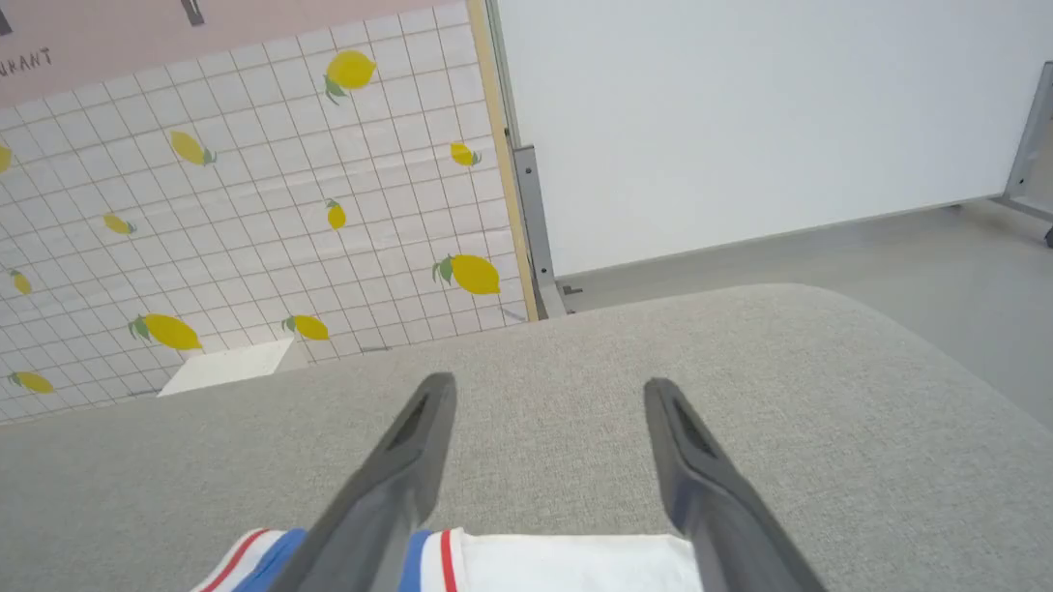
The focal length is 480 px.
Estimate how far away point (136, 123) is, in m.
0.704
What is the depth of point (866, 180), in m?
1.073
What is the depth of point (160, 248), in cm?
81.3
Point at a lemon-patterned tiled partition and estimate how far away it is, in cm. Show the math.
Pixel: (157, 222)
Endpoints: (169, 65), (223, 348)
Size in pixels = √((223 - 169)² + (348 - 65)²) = 288 px
Physical size ≈ 49.2 cm
Distance from the camera = focal length · physical size / size in pixels = 480 · 49.2 / 288 = 82.0 cm
